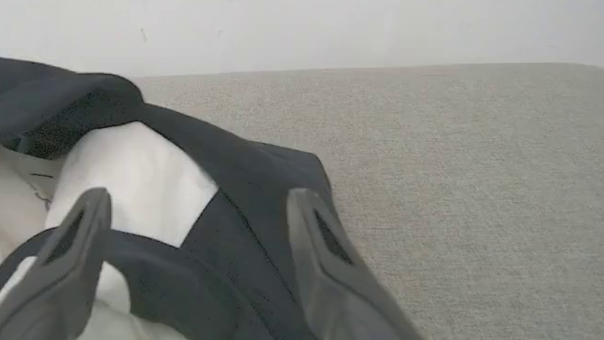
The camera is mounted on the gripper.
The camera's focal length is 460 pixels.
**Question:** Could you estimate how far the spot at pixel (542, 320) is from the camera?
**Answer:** 27.5 cm

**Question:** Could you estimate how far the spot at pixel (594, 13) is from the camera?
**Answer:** 68.0 cm

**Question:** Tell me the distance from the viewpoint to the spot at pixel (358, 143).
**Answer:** 38.6 cm

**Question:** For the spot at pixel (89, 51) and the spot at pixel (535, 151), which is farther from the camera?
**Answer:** the spot at pixel (89, 51)

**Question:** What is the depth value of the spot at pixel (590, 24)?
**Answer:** 69.0 cm

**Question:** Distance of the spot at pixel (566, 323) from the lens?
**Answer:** 27.6 cm

